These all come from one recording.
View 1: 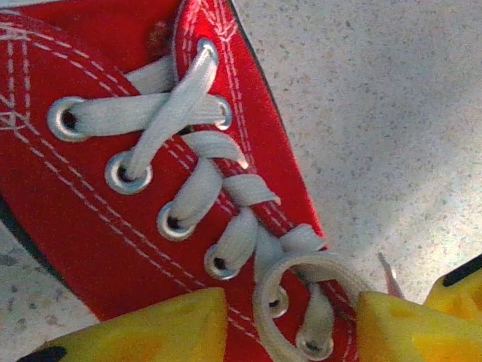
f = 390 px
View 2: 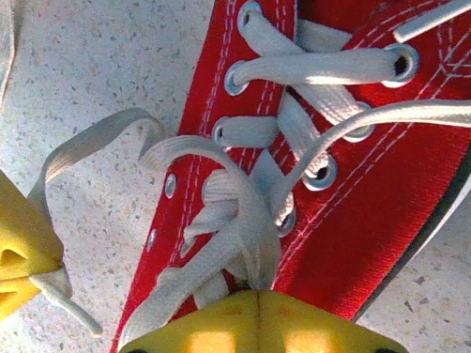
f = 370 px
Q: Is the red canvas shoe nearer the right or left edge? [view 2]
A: Right
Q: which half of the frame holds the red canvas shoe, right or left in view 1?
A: Left
